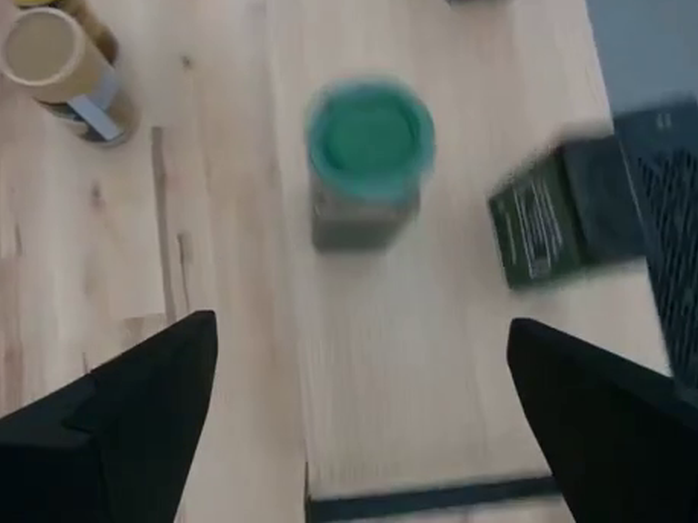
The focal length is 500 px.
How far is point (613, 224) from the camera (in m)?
0.19
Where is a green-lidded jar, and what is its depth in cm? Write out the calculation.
Location: (369, 128)
Edges: (309, 166), (431, 161)
Apparent span = √((431 − 309)² + (166 − 161)²) = 122 px
Physical span ≈ 4.1 cm
Depth = focal length × physical span / apparent span = 500 × 4.1 / 122 = 16.8 cm
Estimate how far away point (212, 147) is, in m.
0.43
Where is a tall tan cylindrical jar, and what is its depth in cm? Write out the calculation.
Location: (51, 60)
Edges: (47, 108), (96, 48)
Apparent span = √((96 − 47)² + (108 − 48)²) = 77 px
Physical span ≈ 5.5 cm
Depth = focal length × physical span / apparent span = 500 × 5.5 / 77 = 35.7 cm
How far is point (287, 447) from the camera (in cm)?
38.8
